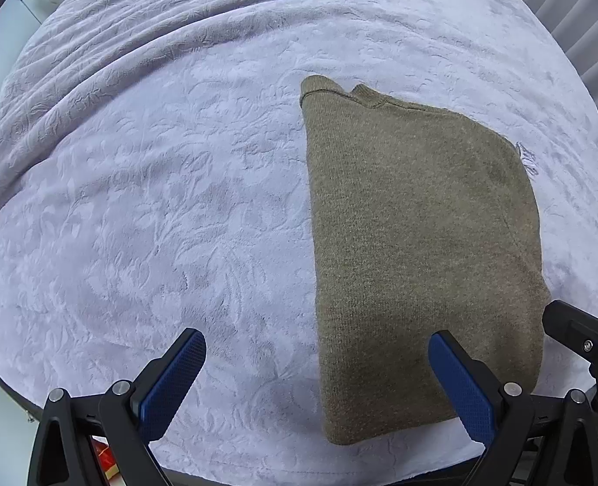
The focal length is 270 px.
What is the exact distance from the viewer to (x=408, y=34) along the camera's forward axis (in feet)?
0.878

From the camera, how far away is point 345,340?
0.156 meters

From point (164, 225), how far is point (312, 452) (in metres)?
0.256

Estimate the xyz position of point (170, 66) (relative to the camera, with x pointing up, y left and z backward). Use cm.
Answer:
(24.0, 17.8, -27.7)

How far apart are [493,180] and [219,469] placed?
0.383 meters

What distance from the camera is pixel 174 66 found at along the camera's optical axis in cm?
27.7

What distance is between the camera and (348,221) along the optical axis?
0.172 metres

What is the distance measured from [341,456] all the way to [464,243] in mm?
215

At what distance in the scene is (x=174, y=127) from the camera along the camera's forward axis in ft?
0.855

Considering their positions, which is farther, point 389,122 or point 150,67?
point 150,67

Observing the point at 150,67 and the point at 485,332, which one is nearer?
the point at 485,332

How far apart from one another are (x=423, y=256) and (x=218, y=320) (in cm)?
17.0

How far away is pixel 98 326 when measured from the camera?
0.224 m

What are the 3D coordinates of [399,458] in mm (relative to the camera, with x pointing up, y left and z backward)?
(-207, -93, -182)

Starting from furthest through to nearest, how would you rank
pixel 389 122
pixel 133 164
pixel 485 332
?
1. pixel 133 164
2. pixel 389 122
3. pixel 485 332

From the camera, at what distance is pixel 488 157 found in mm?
196

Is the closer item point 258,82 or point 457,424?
point 457,424

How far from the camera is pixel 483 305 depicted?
0.534ft

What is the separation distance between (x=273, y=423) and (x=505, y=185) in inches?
11.88

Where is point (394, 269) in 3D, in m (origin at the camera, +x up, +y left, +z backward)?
(-0.017, -0.061, -0.164)

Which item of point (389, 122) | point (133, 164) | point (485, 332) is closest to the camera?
point (485, 332)

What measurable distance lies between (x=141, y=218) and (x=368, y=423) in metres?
0.272

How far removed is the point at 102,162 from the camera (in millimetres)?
259
